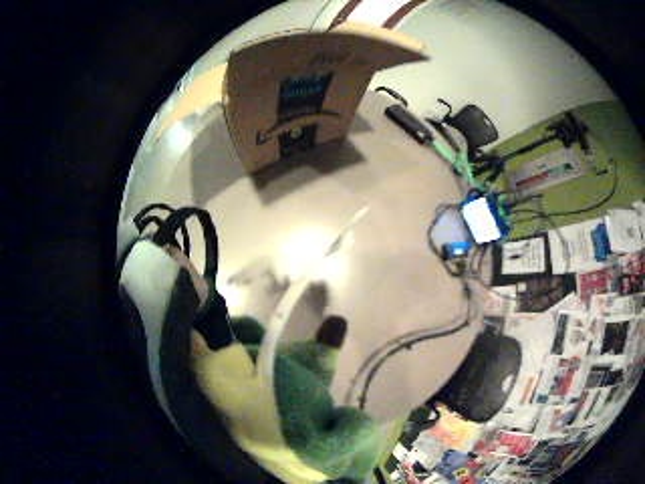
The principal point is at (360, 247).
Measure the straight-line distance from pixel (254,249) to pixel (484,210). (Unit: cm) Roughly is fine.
I'd say 48 cm.
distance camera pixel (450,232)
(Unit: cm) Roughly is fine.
Approximately 35 cm.
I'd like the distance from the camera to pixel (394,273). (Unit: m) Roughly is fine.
Somewhere near 0.27 m.
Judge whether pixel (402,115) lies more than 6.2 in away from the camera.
Yes.
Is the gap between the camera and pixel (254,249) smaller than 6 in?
No.
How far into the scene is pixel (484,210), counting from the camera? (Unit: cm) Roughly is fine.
It's 30 cm away.
